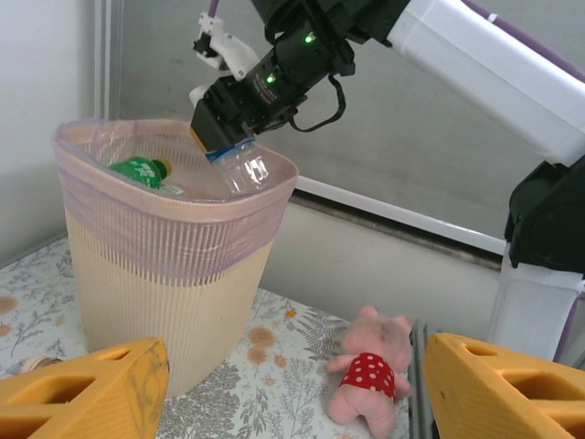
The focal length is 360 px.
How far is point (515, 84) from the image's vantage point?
0.28 metres

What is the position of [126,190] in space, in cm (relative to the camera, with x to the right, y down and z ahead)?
(-14.7, -2.6, 32.5)

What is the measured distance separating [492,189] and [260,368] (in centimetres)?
50.6

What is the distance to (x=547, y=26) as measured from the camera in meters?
0.53

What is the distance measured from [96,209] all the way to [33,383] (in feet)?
1.07

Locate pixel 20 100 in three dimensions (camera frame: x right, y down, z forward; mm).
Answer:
(-450, -201, 598)

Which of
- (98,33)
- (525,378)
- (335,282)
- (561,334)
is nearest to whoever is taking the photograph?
(525,378)

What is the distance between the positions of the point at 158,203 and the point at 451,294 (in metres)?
0.66

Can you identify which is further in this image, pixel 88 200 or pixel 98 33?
pixel 98 33

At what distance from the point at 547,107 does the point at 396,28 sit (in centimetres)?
13.5

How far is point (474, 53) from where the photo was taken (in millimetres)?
286

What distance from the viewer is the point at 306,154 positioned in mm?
713

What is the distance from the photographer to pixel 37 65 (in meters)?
0.61

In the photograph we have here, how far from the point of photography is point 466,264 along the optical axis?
0.73 m

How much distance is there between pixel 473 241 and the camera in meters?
0.68

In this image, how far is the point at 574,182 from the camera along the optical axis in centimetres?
26.5

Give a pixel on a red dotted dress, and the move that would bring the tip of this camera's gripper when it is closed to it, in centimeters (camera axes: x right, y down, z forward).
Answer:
[370, 375], offset (11.2, 18.1, 40.2)

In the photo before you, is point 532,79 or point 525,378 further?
point 532,79
